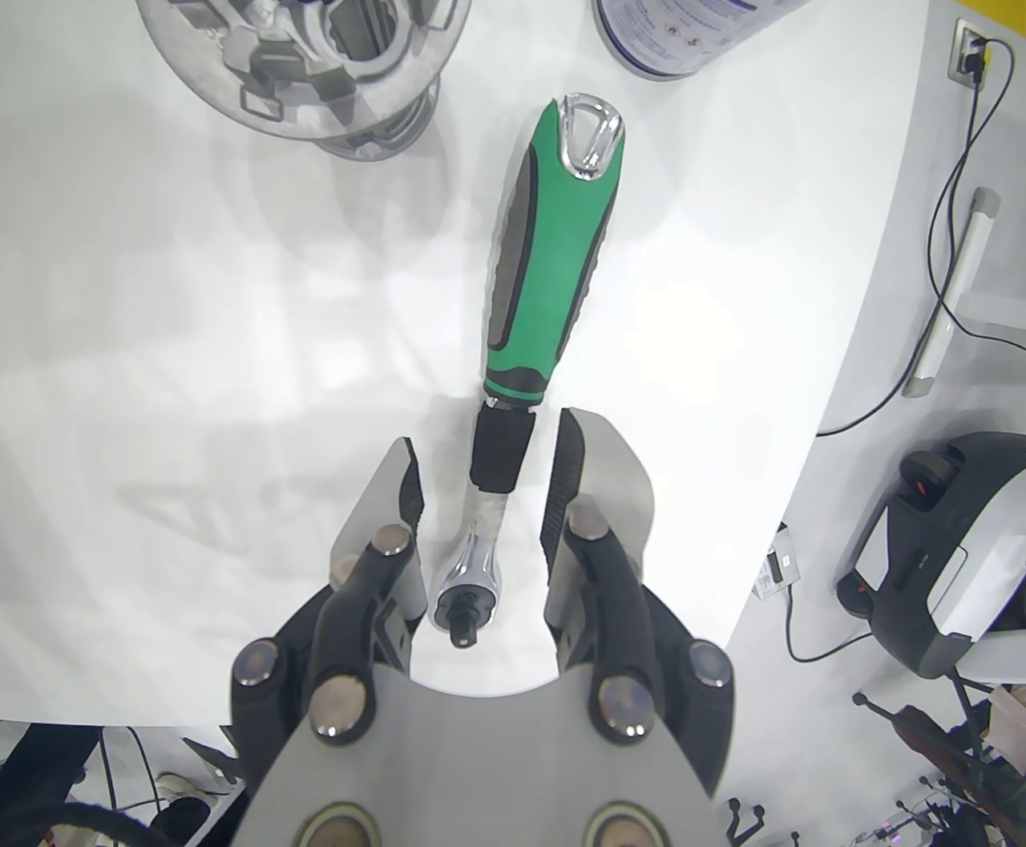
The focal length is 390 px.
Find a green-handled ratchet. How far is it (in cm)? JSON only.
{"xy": [557, 216], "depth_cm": 10.8}
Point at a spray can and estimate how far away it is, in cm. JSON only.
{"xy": [664, 39], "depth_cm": 9.1}
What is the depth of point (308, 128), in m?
0.067
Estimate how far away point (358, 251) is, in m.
0.125
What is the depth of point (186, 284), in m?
0.123
